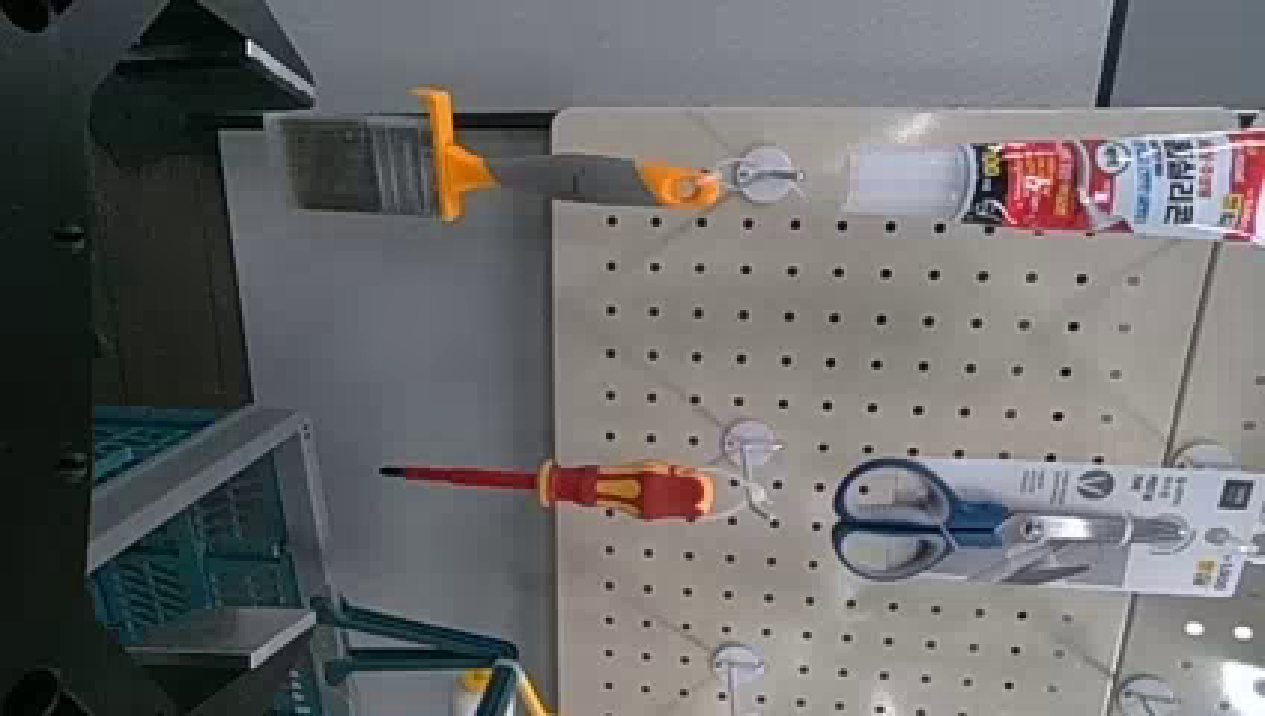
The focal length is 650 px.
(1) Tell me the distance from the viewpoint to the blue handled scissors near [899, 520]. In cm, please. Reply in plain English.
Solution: From where the picture was taken, the blue handled scissors near [899, 520] is about 34.3 cm away.
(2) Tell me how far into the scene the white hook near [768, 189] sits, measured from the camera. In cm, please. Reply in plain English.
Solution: The range from the camera to the white hook near [768, 189] is 39.0 cm.
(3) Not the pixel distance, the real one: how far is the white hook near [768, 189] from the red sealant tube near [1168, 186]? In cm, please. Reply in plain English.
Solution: The distance separating the white hook near [768, 189] and the red sealant tube near [1168, 186] is roughly 19.1 cm.
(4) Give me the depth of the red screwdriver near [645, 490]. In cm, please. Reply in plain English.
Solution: Relative to the camera, the red screwdriver near [645, 490] sits at a depth of 35.8 cm.
